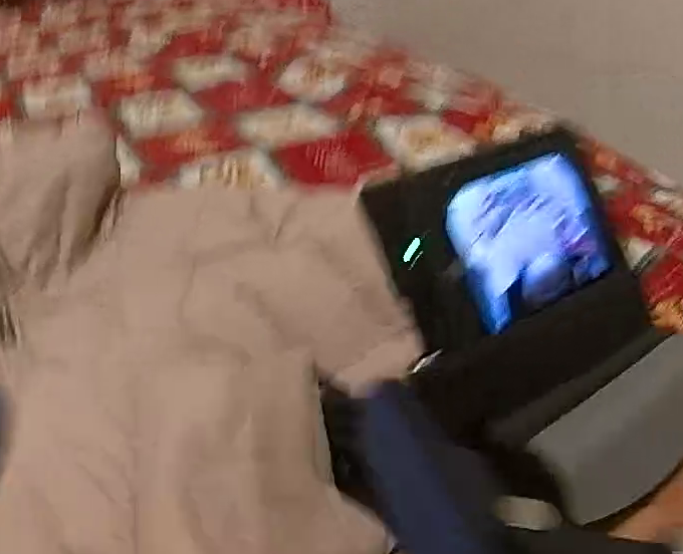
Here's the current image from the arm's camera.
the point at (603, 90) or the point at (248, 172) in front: the point at (248, 172)
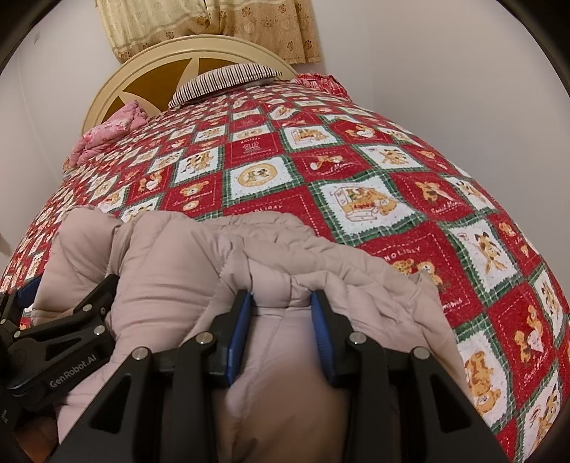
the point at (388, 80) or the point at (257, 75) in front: the point at (257, 75)
